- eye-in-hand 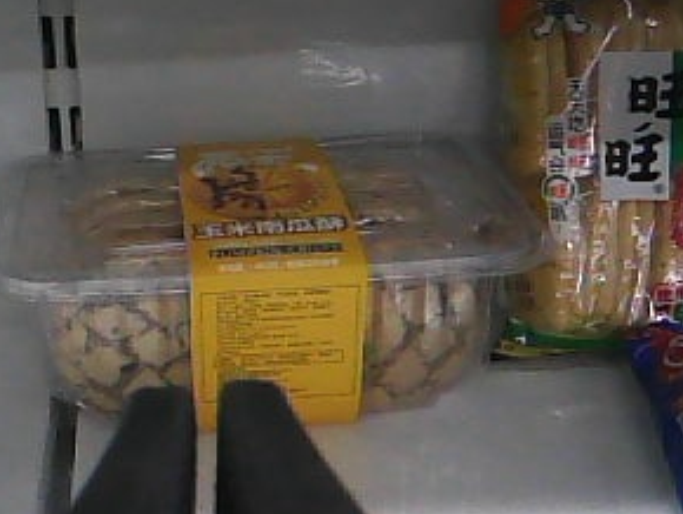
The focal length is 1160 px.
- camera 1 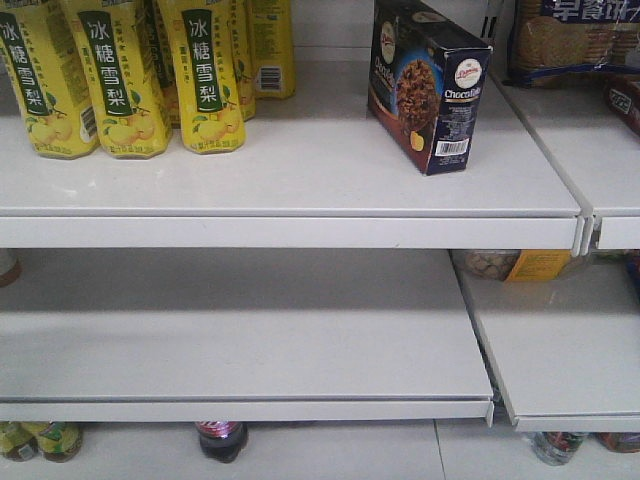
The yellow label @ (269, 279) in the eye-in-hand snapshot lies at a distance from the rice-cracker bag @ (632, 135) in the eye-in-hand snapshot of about 7.7 inches.
